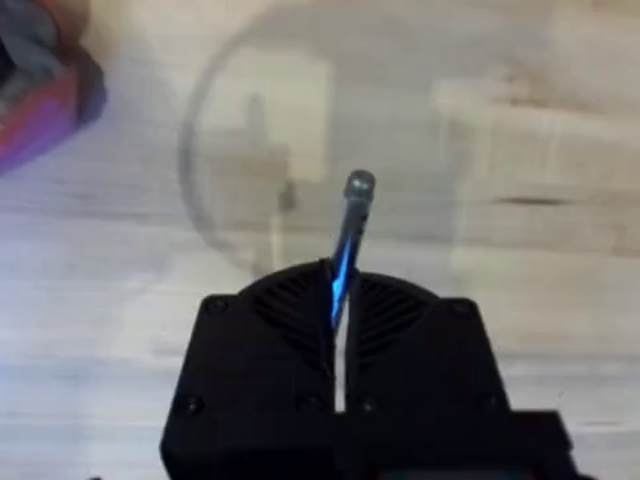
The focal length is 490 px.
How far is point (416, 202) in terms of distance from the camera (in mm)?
308

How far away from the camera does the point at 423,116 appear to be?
0.951ft

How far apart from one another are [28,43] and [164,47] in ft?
0.215

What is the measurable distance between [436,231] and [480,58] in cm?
10.8

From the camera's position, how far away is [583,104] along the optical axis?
29.6cm

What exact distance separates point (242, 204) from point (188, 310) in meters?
0.079

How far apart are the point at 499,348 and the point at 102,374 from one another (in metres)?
0.274

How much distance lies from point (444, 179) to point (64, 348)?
0.265 m

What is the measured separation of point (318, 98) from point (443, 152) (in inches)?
3.31

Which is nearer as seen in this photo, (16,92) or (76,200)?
(16,92)

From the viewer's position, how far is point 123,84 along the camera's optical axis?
0.269m

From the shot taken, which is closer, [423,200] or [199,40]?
[199,40]

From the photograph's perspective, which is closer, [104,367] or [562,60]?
[562,60]

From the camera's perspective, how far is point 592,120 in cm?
30.0

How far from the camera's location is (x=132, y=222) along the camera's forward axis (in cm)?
29.5

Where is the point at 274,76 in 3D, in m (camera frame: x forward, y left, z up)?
(0.274, 0.026, 0.092)

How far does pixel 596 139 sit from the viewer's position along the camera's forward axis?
1.000 ft

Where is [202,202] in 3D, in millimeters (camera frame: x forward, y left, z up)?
(295, 71, 23)

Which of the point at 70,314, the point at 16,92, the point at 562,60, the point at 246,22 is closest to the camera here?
the point at 16,92

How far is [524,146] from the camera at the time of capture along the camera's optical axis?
0.989 feet

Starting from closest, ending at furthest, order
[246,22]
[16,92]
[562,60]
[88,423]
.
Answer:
[16,92] → [246,22] → [562,60] → [88,423]

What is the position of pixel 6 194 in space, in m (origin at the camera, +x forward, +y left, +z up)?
(0.282, 0.178, 0.026)

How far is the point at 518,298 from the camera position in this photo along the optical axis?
0.338m
